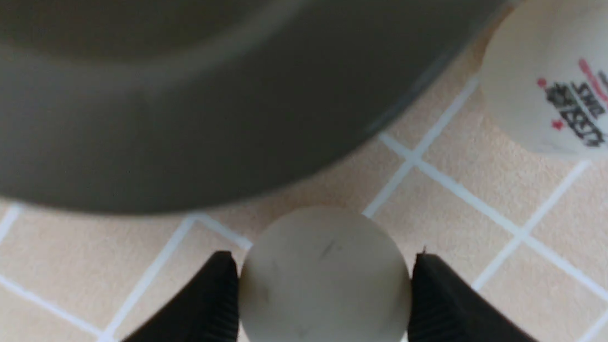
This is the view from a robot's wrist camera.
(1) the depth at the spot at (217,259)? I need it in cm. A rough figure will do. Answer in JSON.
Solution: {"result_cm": 11}
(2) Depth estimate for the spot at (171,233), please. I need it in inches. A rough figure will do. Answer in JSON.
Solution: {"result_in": 6}
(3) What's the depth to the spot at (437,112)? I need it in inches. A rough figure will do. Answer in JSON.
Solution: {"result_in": 5}
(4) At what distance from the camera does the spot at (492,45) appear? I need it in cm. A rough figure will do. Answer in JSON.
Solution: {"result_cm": 11}
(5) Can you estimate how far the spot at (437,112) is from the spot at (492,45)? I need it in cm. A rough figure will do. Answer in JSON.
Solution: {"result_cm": 3}
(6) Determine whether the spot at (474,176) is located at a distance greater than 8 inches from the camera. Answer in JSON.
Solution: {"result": false}
